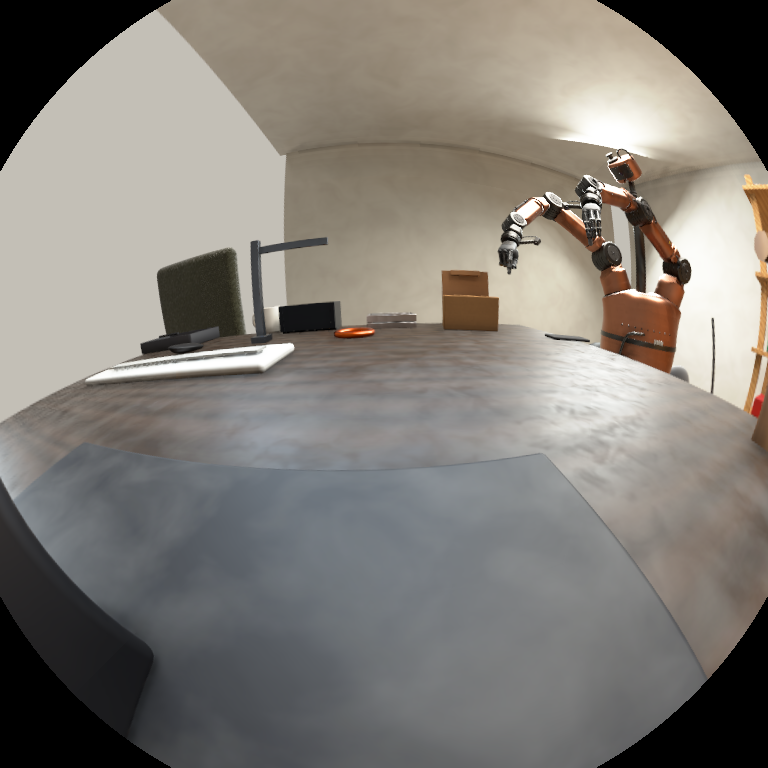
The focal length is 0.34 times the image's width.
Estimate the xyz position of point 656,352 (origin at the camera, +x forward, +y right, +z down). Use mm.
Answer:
(594, 999, -115)

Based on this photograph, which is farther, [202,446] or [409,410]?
[409,410]

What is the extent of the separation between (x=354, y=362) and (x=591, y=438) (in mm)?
318

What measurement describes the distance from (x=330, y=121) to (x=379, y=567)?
3.488 metres

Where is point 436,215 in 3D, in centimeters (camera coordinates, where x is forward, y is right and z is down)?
(275.6, 64.6, -207.3)

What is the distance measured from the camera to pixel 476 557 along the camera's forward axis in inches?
2.79

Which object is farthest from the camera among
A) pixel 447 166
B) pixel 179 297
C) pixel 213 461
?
pixel 447 166

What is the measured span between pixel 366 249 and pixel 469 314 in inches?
104.22

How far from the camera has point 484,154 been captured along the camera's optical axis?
243.1 cm

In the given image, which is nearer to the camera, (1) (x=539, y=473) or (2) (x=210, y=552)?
(2) (x=210, y=552)

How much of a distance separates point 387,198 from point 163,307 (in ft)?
8.997

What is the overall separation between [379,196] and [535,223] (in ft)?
7.023

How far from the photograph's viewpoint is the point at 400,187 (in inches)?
103.48

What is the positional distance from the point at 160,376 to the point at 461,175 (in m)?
3.737

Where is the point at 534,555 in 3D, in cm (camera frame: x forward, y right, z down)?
(6.6, 5.1, 5.8)

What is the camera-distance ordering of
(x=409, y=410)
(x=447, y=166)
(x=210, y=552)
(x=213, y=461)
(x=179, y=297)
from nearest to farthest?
(x=210, y=552) → (x=213, y=461) → (x=409, y=410) → (x=179, y=297) → (x=447, y=166)

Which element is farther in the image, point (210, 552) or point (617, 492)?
point (617, 492)

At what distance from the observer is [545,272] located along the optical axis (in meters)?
2.975

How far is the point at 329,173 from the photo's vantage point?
253.1 centimetres

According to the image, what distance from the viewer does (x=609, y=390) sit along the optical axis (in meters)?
0.240

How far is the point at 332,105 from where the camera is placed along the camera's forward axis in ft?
5.093

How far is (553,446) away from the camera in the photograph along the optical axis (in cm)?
15.2

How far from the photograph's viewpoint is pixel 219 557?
0.220ft
